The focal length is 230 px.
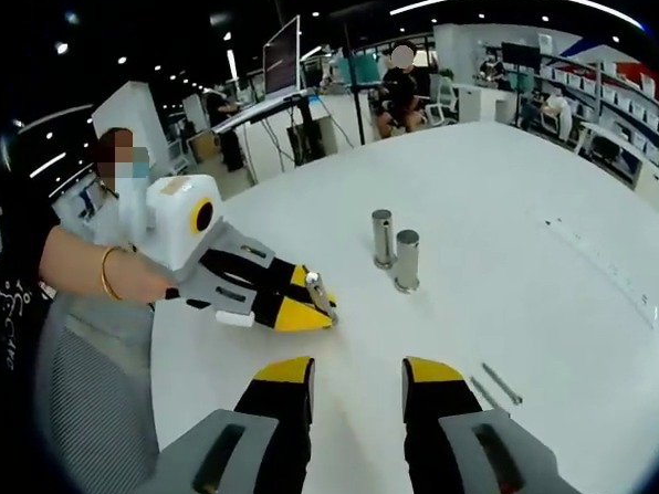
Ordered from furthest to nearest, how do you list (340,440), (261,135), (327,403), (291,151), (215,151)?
(215,151) > (291,151) > (261,135) > (327,403) > (340,440)

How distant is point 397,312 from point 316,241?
149 mm

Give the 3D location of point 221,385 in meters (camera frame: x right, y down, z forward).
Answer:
(-0.108, 0.132, 0.182)

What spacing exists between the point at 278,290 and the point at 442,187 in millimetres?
312

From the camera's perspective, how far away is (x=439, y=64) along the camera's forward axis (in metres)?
3.610

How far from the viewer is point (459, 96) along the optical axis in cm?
242.9

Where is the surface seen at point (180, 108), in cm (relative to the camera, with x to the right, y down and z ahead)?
(-310.9, -284.5, 347.5)

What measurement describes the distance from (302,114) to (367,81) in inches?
42.28

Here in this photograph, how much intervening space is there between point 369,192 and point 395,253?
15.4 cm

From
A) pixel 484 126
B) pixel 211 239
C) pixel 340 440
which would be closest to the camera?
pixel 340 440

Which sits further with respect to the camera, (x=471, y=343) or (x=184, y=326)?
(x=184, y=326)

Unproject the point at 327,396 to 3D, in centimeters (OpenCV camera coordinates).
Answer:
(-0.3, 12.0, 16.1)

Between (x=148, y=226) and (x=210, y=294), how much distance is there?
0.071 m

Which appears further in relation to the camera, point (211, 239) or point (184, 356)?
point (184, 356)

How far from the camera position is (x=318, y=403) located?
0.517ft

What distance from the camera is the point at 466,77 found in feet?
11.273

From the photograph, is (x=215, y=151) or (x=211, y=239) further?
(x=215, y=151)

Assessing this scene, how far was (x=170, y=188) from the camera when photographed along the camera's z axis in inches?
5.24

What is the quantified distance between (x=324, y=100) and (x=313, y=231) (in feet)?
6.160

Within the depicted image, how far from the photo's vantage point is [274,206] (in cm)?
41.8

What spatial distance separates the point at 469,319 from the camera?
17.9 centimetres

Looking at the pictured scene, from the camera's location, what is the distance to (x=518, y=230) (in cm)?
24.2

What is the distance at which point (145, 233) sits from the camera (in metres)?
0.132
